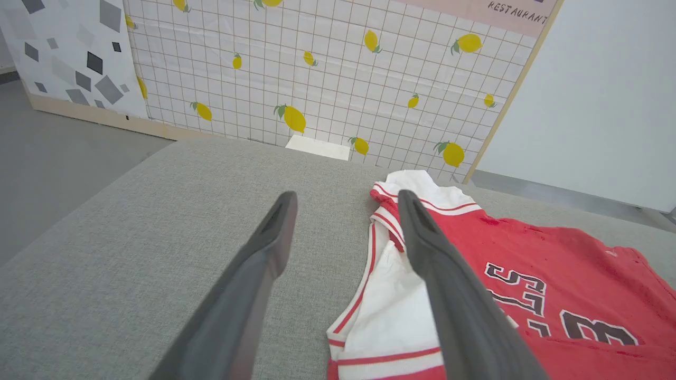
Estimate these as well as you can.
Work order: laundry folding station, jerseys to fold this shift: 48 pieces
1. Tell me if the tiled lemon-print wall panel at pixel 317,68 is beyond 600 mm from the camera. (Y/N)
Y
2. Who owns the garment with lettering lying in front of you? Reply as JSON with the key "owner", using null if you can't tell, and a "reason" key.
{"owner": null, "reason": "The photo doesn't show who the garment belongs to."}
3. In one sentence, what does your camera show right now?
A red and white garment with lettering lies on a grey surface beyond two dark gripper fingers, with a white gridded panel printed with lemons standing behind it.
4. quick check: the surface at 328,321 or the surface at 205,29 closer to cam? Tell me briefly.
The surface at 328,321 sits closer.
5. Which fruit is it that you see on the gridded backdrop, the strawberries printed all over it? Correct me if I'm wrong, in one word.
Lemons
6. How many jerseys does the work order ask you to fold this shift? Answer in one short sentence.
The work order asks for 48 pieces.
